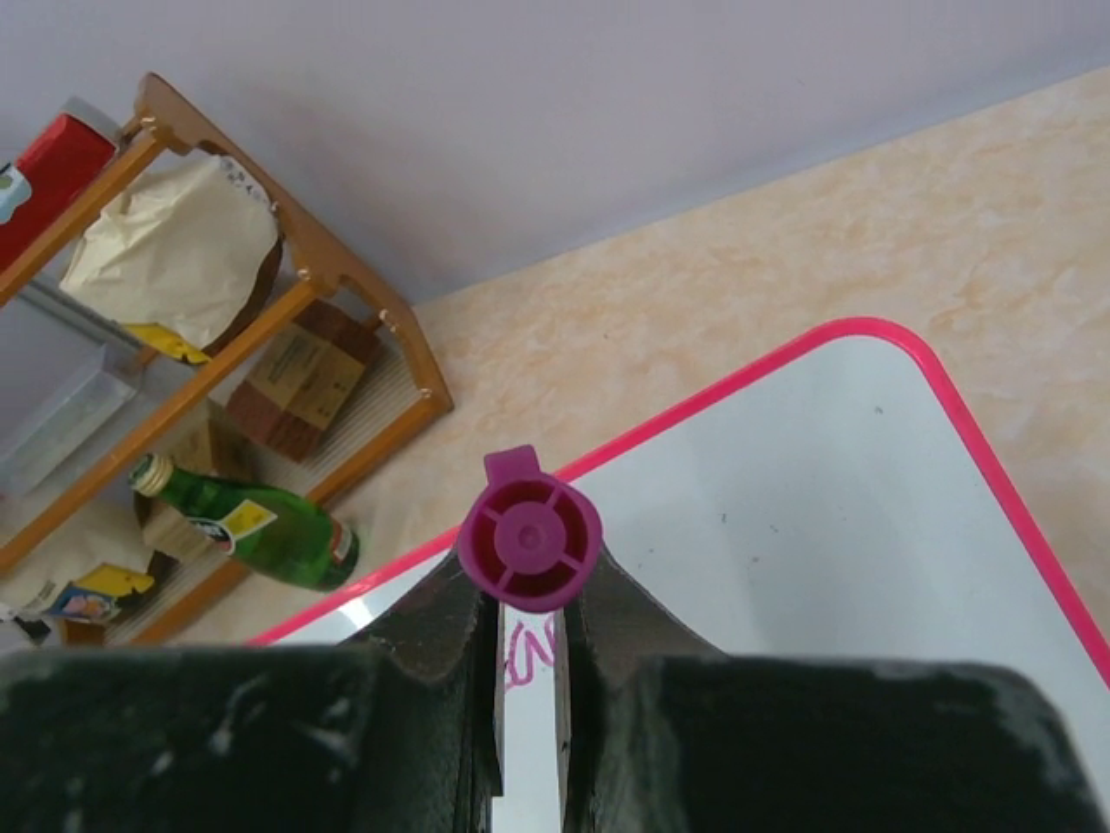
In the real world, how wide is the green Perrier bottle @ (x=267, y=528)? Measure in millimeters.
Just about 55 millimeters.
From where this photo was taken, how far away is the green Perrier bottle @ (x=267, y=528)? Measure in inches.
Roughly 20.3 inches from the viewpoint.
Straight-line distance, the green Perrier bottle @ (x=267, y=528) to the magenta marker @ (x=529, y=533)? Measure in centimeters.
~48.6 centimeters
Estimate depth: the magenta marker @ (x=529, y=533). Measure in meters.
Its depth is about 0.085 meters.
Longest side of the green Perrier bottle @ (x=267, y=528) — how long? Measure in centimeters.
18.6 centimeters end to end.
